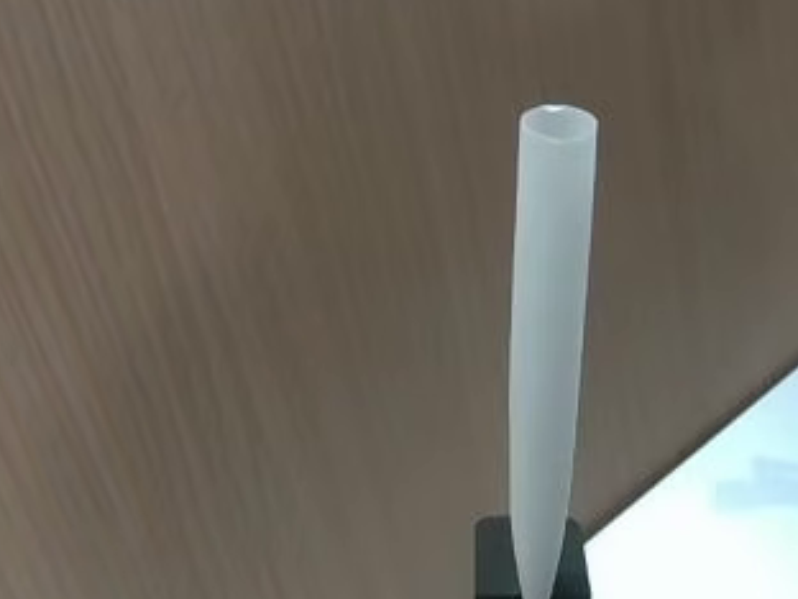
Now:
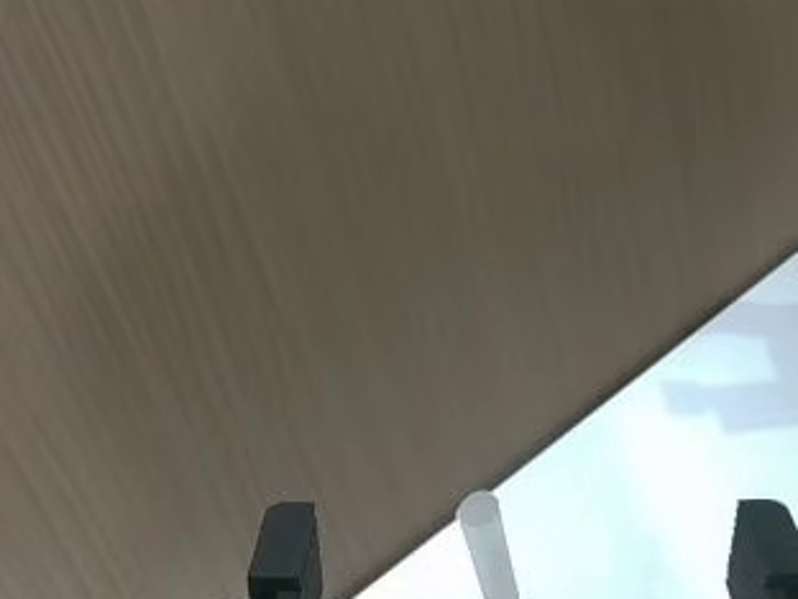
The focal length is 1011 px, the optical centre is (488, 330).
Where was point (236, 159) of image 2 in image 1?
[231, 292]
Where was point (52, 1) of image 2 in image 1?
[44, 128]
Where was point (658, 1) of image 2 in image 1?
[664, 124]
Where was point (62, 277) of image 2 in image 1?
[38, 421]
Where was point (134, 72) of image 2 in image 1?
[128, 203]
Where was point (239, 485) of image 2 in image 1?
out of view
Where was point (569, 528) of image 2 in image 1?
out of view
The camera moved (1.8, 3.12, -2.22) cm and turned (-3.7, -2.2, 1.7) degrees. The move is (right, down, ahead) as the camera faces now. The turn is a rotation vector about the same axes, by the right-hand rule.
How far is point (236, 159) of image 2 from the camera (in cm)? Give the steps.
Match in image 1: (231, 292)
Lens distortion: small
With the camera's turn undone = (231, 292) rotated by (3.7, 2.2, -1.7) degrees = (269, 234)
Disparity in y = 234 − 159 = 75 px
Pixels from centre = 234 − 330 = -96 px
Depth = (focal length × move down − pixels from centre × move ahead) / disparity = (1011 × 3.12 − (-96) × (-2.22)) / 75 = (3154.32 − 213.12) / 75 = 2941.2 / 75 = 39.2 cm
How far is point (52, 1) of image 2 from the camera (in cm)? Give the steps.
Match in image 1: (44, 128)
Lens distortion: small
With the camera's turn undone = (44, 128) rotated by (3.7, 2.2, -1.7) degrees = (77, 76)
Disparity in y = 76 − 1 = 75 px
Pixels from centre = 76 − 330 = -254 px
Depth = (focal length × move down − pixels from centre × move ahead) / disparity = (1011 × 3.12 − (-254) × (-2.22)) / 75 = (3154.32 − 563.88) / 75 = 2590.44 / 75 = 34.5 cm
